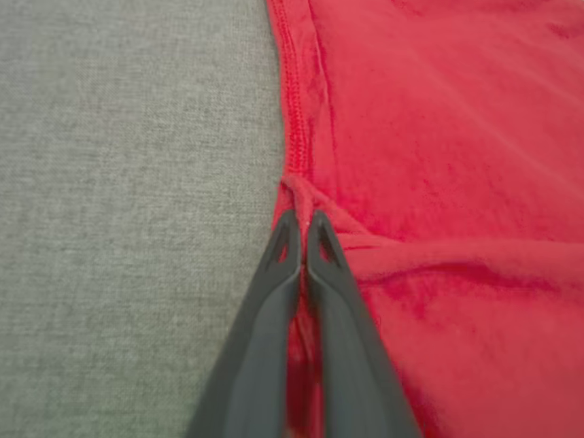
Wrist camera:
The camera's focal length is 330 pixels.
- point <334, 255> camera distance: 3.4 inches
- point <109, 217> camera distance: 4.2 inches
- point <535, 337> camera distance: 4.3 inches
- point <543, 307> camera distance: 4.5 inches
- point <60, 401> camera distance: 3.4 inches
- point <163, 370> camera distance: 3.6 inches
